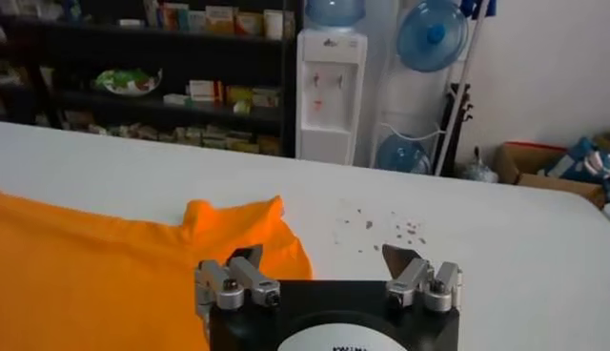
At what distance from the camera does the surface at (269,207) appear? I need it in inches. 17.0 inches
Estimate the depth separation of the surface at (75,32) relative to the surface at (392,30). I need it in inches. 19.8 inches
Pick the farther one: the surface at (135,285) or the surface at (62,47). the surface at (62,47)
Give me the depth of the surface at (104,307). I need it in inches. 12.2 inches
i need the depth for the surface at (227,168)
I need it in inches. 21.2 inches
